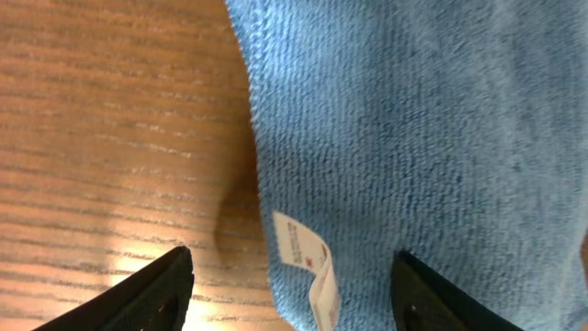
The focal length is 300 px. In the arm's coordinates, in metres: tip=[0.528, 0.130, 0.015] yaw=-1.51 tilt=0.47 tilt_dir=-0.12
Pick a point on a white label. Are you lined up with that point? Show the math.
White label: pixel (305, 252)
Where the gripper would land: (287, 262)
Offset right in the image ≈ 0.006 m
Offset up in the image ≈ 0.004 m
Image right, in the arm's axes = (cos(yaw), sin(yaw)) = (cos(-1.51), sin(-1.51)) = (0.061, -0.998)
Image up, in the arm's axes = (-sin(yaw), cos(yaw)) = (0.998, 0.061)
Move = offset right × image right + offset up × image up = 0.006 × (0.061, -0.998) + 0.004 × (0.998, 0.061) = (0.004, -0.006) m
Goal = tip + move = (0.528, 0.130) + (0.004, -0.006) = (0.532, 0.124) m
Distance to move = √(0.004² + (-0.006)²) = 0.007 m
Lined up (within 0.02 m)? 0.007 < 0.02, so yes
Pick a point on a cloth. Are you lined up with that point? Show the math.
Cloth: pixel (419, 95)
Where the gripper would land: (287, 262)
Offset right in the image ≈ 0.043 m
Offset up in the image ≈ 0.058 m
Image right, in the arm's axes = (cos(yaw), sin(yaw)) = (cos(-1.51), sin(-1.51)) = (0.061, -0.998)
Image up, in the arm's axes = (-sin(yaw), cos(yaw)) = (0.998, 0.061)
Move = offset right × image right + offset up × image up = 0.043 × (0.061, -0.998) + 0.058 × (0.998, 0.061) = (0.061, -0.039) m
Goal = tip + move = (0.528, 0.130) + (0.061, -0.039) = (0.589, 0.091) m
Distance to move = √(0.061² + (-0.039)²) = 0.072 m
Lined up (within 0.02 m)? 0.072 ≥ 0.02, so no
